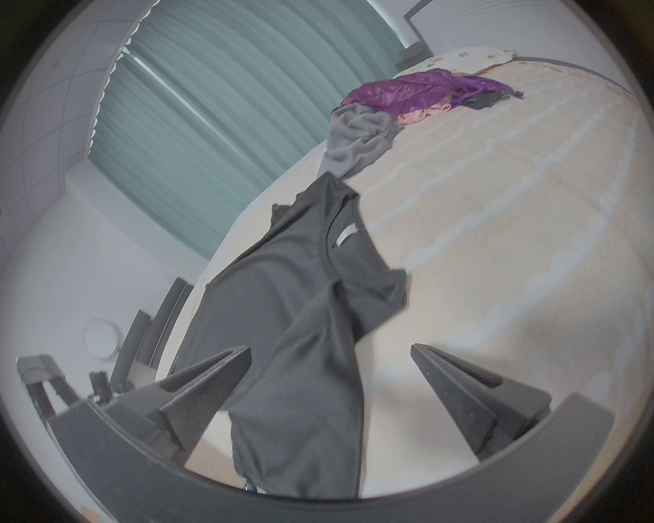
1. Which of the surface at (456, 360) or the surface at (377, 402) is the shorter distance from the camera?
The surface at (456, 360)
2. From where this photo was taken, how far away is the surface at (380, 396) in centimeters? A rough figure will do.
Approximately 10 centimeters
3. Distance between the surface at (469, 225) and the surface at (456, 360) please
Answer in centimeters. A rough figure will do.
Approximately 12 centimeters
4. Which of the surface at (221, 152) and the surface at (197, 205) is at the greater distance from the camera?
The surface at (197, 205)
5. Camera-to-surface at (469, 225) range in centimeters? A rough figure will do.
Approximately 12 centimeters
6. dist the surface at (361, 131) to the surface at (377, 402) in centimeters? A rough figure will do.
Approximately 41 centimeters
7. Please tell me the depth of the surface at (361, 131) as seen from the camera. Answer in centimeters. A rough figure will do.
Approximately 30 centimeters
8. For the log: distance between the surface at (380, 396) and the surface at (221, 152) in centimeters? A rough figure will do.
Approximately 199 centimeters
